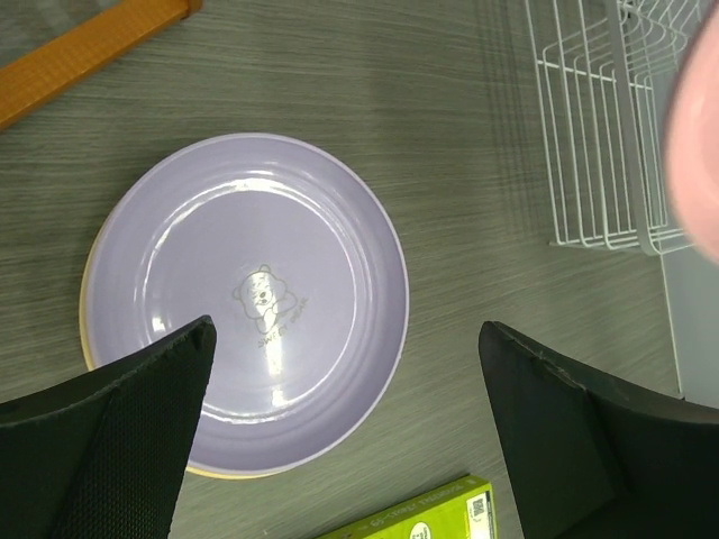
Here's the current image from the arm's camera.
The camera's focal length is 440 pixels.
1. Of the spot at pixel (151, 184) and the lilac plate located at (248, 297), which lies nearer to the camera?
The spot at pixel (151, 184)
2. Where along the depth axis is the spot at pixel (255, 312), counting from the camera?
0.272 m
3. What is the true 3D distance from the spot at pixel (517, 119) to the lilac plate located at (248, 297)?
0.356 m
